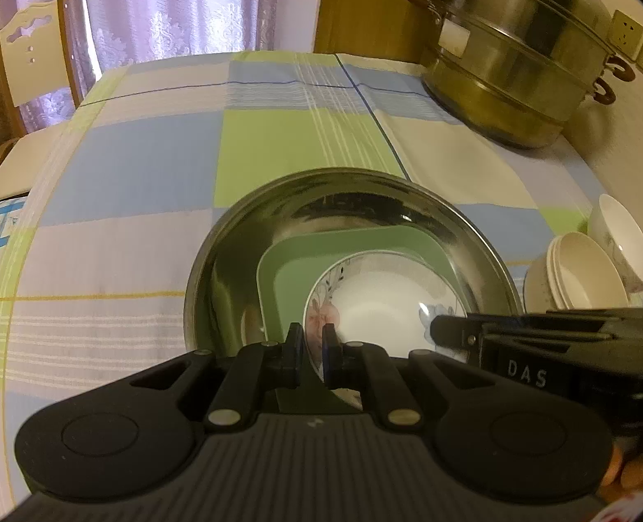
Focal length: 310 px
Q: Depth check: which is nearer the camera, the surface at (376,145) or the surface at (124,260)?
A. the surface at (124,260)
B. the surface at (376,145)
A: A
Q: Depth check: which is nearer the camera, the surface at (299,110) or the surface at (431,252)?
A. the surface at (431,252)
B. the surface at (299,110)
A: A
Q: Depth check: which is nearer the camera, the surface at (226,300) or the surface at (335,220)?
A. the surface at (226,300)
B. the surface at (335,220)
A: A
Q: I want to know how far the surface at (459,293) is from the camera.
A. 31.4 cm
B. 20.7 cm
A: B
